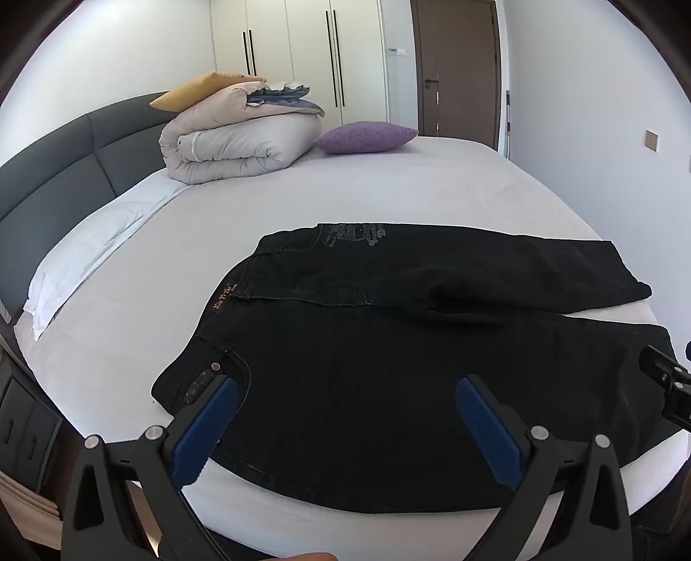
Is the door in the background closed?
Yes, the door is closed.
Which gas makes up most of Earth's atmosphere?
Nitrogen.
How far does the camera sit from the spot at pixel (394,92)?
Roughly 81.3 in.
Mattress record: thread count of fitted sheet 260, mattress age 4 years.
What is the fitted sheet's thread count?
The fitted sheet's thread count is 260.
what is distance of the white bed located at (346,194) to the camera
Roughly 25.0 in.
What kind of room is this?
A bedroom.
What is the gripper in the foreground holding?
The gripper in the foreground isn't holding anything.
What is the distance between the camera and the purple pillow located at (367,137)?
Roughly 35.6 in.
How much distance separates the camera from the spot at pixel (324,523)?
Roughly 6.3 in.
